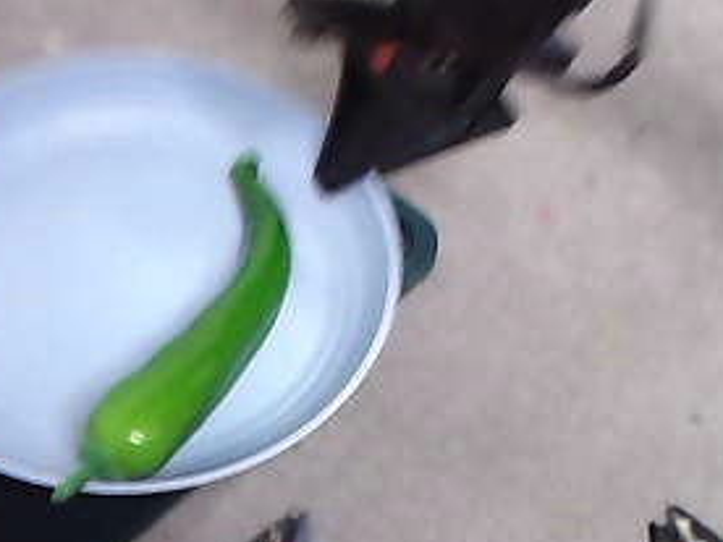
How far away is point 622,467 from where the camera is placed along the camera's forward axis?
1.673 ft

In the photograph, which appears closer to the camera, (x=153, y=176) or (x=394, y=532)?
(x=394, y=532)

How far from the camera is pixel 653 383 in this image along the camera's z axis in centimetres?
53.9

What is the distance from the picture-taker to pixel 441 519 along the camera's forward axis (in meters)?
0.486

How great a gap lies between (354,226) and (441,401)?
0.283 ft

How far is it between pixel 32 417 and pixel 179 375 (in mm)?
59

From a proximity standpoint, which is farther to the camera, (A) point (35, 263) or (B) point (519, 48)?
(A) point (35, 263)

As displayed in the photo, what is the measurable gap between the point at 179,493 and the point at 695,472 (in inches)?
8.71

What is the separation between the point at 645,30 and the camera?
2.278 ft

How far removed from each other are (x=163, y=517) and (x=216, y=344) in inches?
2.82

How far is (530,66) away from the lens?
430 millimetres

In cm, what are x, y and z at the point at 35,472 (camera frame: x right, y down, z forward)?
(-11.5, 7.2, 43.4)

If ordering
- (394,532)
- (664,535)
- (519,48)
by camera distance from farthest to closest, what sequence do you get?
(394,532)
(519,48)
(664,535)

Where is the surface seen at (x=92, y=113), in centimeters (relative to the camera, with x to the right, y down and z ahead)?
(-12.0, -7.0, 55.5)

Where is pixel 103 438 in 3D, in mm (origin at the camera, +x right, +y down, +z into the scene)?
(-91, 60, 433)

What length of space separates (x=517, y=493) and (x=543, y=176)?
18.9 cm

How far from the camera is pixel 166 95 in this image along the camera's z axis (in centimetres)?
56.0

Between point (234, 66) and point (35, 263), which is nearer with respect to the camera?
point (35, 263)

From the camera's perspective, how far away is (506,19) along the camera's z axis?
39.9cm

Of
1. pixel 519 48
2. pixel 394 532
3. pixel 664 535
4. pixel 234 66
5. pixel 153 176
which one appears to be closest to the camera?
pixel 664 535

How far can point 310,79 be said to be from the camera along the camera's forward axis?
641mm

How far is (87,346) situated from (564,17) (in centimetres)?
23.0

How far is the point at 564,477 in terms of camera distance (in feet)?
1.652
